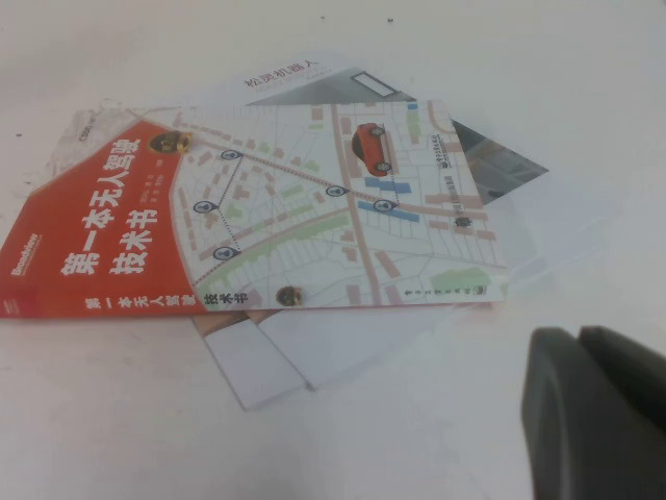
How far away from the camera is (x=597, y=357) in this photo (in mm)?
99

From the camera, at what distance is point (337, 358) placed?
28.4 centimetres

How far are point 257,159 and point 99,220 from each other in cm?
9.8

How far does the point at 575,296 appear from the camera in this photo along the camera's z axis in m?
0.311

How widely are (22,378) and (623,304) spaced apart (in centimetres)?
28.1

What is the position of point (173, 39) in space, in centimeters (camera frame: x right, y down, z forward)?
(-13.9, -20.1, 58.2)

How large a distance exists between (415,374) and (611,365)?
183mm

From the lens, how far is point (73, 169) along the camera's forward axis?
0.369 meters

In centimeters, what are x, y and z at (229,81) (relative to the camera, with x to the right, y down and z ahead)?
(-7.7, -14.2, 50.9)

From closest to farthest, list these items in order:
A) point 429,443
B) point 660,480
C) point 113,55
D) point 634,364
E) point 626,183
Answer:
point 660,480, point 634,364, point 429,443, point 626,183, point 113,55

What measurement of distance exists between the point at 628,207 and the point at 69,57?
1.523 ft

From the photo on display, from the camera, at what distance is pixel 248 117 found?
0.419 meters

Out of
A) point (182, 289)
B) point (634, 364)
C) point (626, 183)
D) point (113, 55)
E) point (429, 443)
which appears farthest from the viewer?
point (113, 55)

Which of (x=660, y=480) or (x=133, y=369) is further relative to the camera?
(x=133, y=369)

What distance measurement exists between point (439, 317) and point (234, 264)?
0.103 metres

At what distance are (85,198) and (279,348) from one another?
0.474 ft

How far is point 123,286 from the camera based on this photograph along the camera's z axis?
296 mm

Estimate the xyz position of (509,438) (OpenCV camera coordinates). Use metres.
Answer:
(0.073, 0.072, 0.252)

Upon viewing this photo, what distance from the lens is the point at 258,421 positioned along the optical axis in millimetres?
260

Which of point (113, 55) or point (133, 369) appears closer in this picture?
point (133, 369)

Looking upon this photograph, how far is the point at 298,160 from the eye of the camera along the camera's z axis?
0.377 m

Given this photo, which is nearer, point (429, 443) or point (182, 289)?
point (429, 443)

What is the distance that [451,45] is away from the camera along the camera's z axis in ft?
1.817
